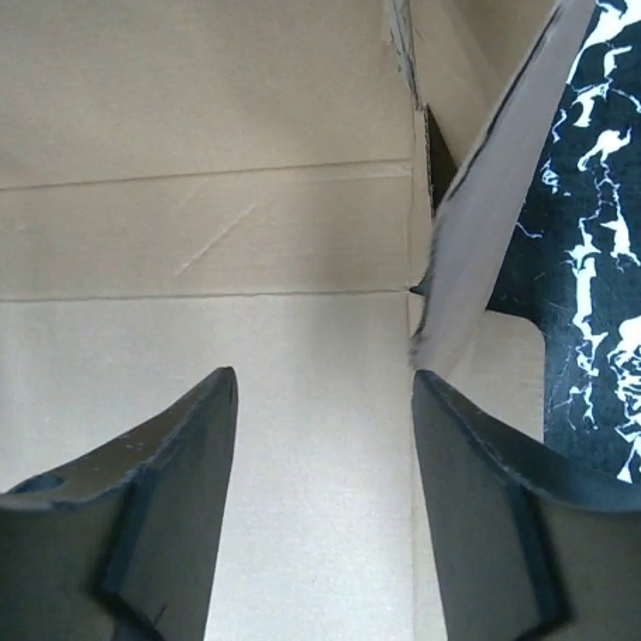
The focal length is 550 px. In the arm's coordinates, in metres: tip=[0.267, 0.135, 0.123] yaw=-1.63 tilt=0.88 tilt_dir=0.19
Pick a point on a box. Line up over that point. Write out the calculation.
Box: at (152, 176)
Spot straight below the gripper: (394, 345)
Error right in the picture: about -0.120 m
Error up in the picture: about 0.084 m
Picture right, in the arm's axes = (cos(yaw), sin(yaw)) = (cos(-1.63), sin(-1.63)) = (-0.059, -0.998)
Picture up, in the arm's axes = (-sin(yaw), cos(yaw)) = (0.998, -0.059)
Move = error right * picture right + error up * picture up = -0.120 * (-0.059, -0.998) + 0.084 * (0.998, -0.059) = (0.091, 0.115) m
Target = tip + move = (0.267, 0.135) + (0.091, 0.115) = (0.358, 0.250) m
Length of the move = sqrt(0.091^2 + 0.115^2) = 0.147 m
Lined up already (within 0.02 m)? 0.147 >= 0.02, so no
